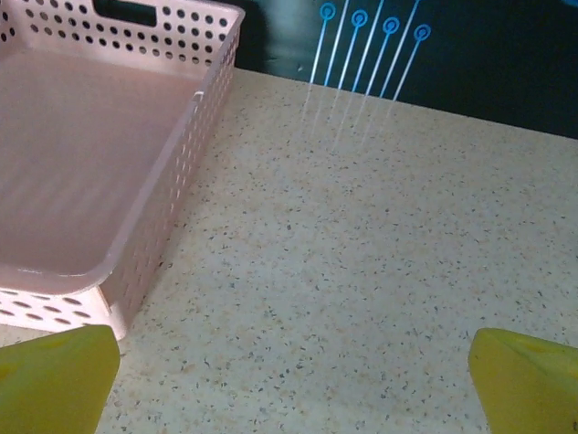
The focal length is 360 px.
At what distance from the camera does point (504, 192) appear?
Roughly 371 millimetres.
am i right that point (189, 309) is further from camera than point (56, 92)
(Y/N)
N
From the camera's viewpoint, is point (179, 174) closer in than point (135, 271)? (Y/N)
N
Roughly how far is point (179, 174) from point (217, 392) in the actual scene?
Somewhere around 141 millimetres.
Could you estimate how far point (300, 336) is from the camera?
Maybe 230 millimetres.
